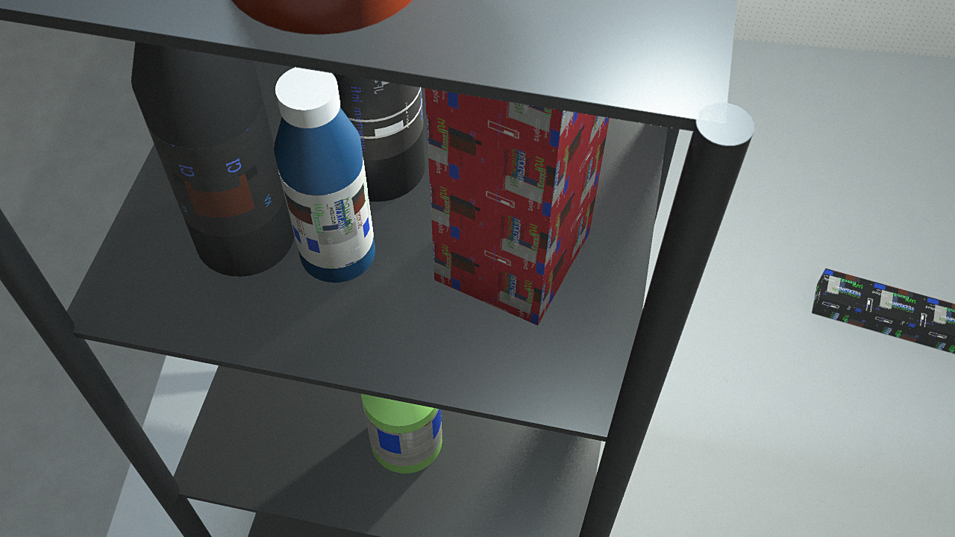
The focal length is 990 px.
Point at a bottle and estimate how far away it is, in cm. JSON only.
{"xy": [323, 177], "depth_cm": 50.3}
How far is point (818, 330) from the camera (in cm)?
115.4
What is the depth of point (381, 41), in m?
0.342
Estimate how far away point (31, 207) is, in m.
2.237
